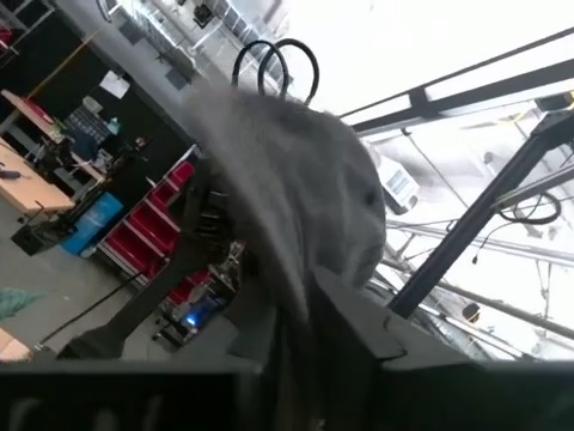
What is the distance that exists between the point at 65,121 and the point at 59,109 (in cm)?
15.1

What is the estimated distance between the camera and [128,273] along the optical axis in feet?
14.09

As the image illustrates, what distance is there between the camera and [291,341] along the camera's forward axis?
0.09 meters

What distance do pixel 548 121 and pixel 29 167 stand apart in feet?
7.53

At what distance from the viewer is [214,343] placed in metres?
0.06

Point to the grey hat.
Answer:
(293,196)

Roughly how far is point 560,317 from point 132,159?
14.848 ft

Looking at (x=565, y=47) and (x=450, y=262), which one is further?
(x=565, y=47)

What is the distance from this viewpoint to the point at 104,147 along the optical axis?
4.37 m

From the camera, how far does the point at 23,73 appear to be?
4.12m

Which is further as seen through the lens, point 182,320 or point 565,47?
point 182,320

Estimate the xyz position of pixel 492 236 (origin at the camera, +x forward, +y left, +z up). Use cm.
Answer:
(368.1, -188.3, -19.4)

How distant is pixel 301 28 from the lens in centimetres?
343.0

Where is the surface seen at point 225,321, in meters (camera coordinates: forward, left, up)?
(0.072, 0.012, -0.020)

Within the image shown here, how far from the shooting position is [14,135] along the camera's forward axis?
3732mm

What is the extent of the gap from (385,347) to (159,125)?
495.8 cm

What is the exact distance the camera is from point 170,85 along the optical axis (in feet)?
15.49

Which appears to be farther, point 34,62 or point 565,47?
point 34,62
